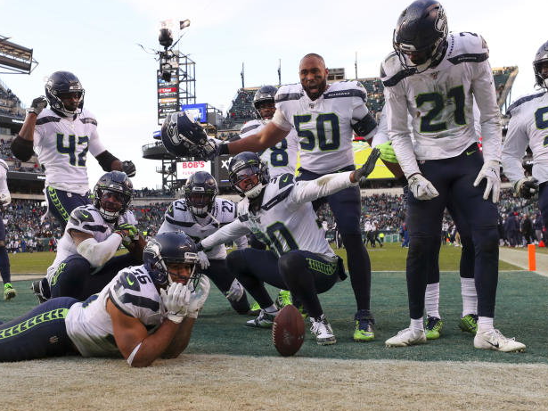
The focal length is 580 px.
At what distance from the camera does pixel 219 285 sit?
5.98 meters

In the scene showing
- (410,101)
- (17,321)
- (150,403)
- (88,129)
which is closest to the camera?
(150,403)

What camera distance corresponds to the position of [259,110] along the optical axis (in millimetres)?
7689

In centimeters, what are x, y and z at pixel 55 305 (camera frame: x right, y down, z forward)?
(-137, 63, 366)

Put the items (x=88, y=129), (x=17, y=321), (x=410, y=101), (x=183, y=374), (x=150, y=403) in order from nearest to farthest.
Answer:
(x=150, y=403)
(x=183, y=374)
(x=17, y=321)
(x=410, y=101)
(x=88, y=129)

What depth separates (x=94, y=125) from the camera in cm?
640

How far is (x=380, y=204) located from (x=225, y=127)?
19.7 metres

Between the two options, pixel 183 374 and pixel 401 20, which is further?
pixel 401 20

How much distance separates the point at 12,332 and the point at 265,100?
15.5 ft

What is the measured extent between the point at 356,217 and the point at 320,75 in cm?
128

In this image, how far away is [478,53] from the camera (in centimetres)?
401

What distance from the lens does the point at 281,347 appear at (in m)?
3.57

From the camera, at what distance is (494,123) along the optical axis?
4231 mm

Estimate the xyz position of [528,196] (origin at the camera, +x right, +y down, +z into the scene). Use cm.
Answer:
(195, -7, 446)

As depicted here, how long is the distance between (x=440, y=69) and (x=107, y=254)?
2.91 m

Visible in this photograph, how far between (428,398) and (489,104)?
2.44 metres

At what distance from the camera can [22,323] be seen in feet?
11.7

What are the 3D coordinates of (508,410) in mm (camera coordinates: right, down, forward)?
(922, 807, 2281)

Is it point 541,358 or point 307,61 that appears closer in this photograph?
point 541,358

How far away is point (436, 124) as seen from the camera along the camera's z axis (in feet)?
13.8

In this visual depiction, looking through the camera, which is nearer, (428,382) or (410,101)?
(428,382)

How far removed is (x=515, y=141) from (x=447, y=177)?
2.71 ft

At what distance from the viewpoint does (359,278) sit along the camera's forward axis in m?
4.55
